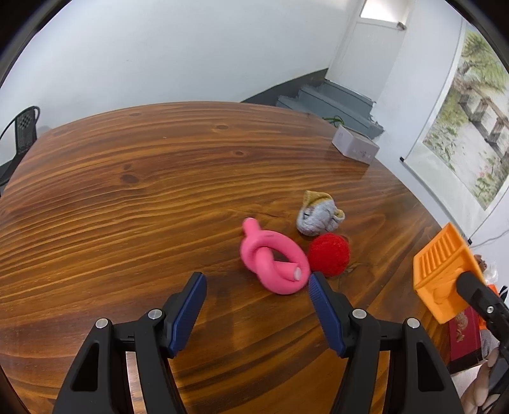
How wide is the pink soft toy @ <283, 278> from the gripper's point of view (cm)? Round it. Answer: 4 cm
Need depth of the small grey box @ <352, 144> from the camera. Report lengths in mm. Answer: 410 mm
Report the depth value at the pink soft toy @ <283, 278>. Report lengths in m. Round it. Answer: 0.15 m
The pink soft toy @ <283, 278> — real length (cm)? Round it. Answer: 8 cm
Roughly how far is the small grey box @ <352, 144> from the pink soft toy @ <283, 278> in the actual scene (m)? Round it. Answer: 0.41 m
